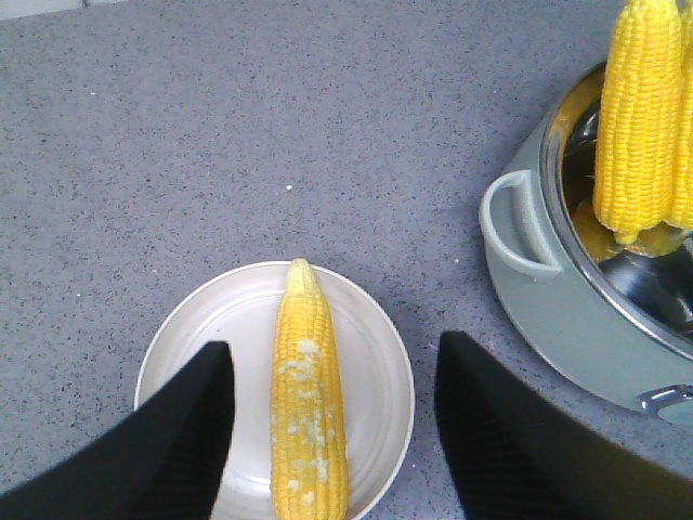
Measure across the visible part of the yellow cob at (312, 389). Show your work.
Physical span ~ 4.5 cm
Edges: (272, 389), (340, 389)
Apparent span = 340 - 272 = 68 px
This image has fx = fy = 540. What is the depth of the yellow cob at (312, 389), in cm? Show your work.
Distance from the camera = focal length * physical span / apparent span = 540 * 4.5 / 68 = 35.7 cm
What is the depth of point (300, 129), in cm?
49.1
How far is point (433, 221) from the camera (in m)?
0.454
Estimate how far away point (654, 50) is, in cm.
33.9
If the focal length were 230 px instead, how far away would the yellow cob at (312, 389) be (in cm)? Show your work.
Distance from the camera = focal length * physical span / apparent span = 230 * 4.5 / 68 = 15.2 cm
